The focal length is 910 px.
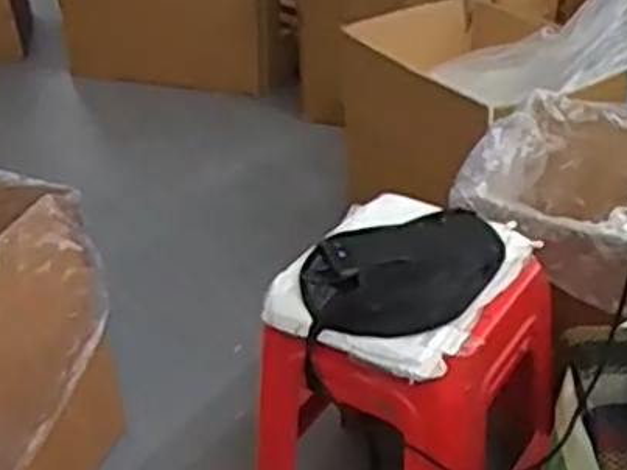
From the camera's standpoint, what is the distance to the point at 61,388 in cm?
132.4

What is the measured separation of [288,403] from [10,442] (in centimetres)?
36.7

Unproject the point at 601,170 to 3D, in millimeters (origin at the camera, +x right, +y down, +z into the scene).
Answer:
(494, -111, 1524)

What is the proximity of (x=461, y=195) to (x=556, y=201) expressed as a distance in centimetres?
35.8

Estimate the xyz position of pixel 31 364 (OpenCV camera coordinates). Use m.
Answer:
(-0.380, 0.178, 1.278)

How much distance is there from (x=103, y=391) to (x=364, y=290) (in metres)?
0.572

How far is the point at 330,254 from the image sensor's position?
1.120 meters

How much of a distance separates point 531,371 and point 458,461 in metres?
0.222

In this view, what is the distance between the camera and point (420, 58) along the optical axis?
1.966 metres

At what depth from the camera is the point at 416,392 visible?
39.24 inches

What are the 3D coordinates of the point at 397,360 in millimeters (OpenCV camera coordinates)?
(95, 139, 1004)

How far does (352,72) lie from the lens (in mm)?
2032

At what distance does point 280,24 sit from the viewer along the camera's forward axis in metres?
2.653

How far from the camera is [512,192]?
4.433ft

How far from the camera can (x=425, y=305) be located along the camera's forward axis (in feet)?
3.333

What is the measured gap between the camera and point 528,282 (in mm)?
1113

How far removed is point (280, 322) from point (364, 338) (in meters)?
0.117
